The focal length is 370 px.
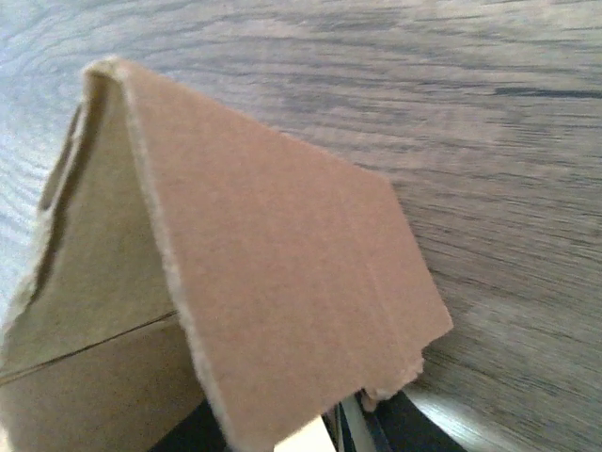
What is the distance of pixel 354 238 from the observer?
78 millimetres

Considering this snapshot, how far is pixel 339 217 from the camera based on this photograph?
7.6cm

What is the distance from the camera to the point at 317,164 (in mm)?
78

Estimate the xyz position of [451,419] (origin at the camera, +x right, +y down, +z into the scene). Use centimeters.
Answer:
(4.4, 5.6, 10.5)

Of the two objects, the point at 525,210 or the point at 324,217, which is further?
the point at 525,210

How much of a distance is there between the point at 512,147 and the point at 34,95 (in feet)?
1.031

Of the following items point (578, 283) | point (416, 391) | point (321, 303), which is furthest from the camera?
point (416, 391)

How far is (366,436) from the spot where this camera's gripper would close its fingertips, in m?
0.037

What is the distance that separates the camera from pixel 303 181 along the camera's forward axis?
0.230 feet

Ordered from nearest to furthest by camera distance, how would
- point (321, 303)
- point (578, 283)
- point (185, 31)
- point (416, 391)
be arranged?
1. point (321, 303)
2. point (578, 283)
3. point (416, 391)
4. point (185, 31)

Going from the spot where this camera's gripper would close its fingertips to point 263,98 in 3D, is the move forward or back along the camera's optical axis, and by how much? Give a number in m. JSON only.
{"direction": "forward", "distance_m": 0.051}

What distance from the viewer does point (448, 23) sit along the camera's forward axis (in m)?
0.107

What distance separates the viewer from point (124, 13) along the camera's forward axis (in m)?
0.204

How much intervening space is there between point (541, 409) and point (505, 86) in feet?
0.280

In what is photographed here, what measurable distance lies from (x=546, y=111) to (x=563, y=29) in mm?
20

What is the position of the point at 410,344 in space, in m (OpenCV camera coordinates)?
(0.024, 0.025, 0.078)

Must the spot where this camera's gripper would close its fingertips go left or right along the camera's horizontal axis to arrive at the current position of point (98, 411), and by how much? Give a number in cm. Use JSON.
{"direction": "left", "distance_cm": 3.8}

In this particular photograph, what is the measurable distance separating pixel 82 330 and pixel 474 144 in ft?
0.342

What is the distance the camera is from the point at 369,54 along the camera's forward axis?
12.1 cm

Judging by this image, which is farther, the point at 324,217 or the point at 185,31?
the point at 185,31

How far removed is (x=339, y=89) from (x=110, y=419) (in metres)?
0.114

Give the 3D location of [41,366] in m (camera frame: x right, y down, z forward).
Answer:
(-0.043, 0.024, 0.061)

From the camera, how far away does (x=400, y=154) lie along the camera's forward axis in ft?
0.377

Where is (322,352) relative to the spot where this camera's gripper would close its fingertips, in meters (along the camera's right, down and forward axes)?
(0.002, -0.015, -0.040)

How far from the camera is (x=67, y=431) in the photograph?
2.45 inches

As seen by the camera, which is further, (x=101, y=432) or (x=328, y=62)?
(x=328, y=62)
